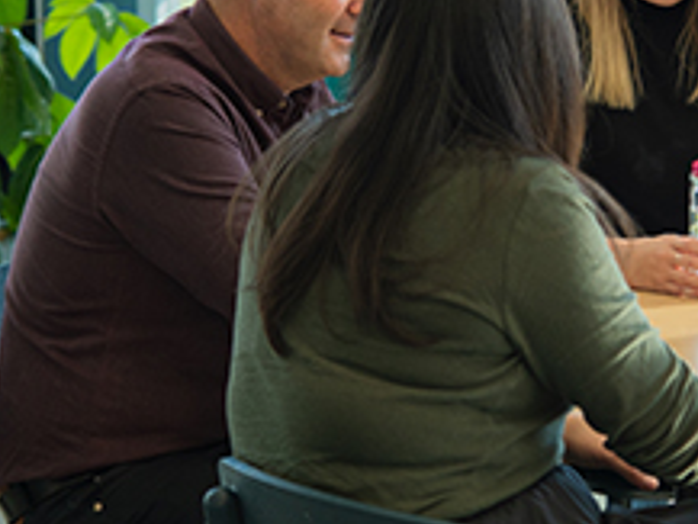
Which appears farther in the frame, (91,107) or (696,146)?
(696,146)

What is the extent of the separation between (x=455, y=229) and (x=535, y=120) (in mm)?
126

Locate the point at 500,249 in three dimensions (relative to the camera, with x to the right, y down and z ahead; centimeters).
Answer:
(11, -1, 147)

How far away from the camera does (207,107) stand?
2.01 m

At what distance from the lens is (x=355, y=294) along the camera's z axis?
1490mm

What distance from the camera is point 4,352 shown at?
6.85 feet

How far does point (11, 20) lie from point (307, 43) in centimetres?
146

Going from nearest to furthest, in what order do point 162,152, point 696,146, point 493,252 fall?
point 493,252
point 162,152
point 696,146

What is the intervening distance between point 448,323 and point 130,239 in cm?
59

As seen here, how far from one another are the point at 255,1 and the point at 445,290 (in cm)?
74

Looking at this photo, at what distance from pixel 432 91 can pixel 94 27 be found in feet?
6.87

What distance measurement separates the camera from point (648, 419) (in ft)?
4.99

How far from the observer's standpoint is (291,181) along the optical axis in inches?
62.3

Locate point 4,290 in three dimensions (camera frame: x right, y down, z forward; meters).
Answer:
(-0.37, 0.03, 2.19)

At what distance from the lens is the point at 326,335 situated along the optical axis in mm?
1528

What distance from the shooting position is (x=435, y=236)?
4.87 ft

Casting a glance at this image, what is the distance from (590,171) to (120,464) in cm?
81

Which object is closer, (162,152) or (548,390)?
(548,390)

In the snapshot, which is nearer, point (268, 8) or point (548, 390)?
point (548, 390)

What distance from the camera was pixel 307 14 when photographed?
214 cm

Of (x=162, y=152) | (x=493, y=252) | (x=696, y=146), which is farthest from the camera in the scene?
(x=696, y=146)

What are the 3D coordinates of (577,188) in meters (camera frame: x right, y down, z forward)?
(0.18, -0.06, 1.51)

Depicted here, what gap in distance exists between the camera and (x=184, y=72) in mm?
2030
